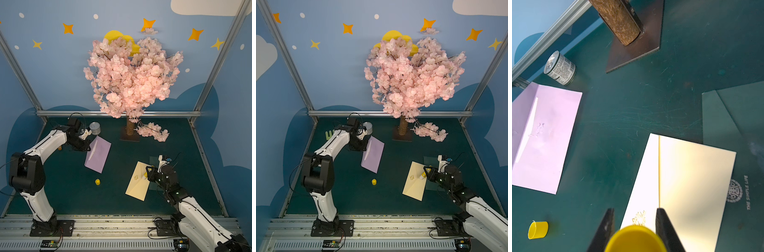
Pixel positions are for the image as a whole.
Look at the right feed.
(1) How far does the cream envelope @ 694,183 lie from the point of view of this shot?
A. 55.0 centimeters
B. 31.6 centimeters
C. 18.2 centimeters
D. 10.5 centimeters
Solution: C.
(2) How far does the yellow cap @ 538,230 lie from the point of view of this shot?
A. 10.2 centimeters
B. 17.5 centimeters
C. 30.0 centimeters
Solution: C.
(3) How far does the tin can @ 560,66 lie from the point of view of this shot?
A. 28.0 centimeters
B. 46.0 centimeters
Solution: B.
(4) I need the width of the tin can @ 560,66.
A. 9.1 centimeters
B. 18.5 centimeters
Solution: A.
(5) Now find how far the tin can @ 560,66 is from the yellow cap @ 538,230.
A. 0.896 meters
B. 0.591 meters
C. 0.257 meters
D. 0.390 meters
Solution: D.
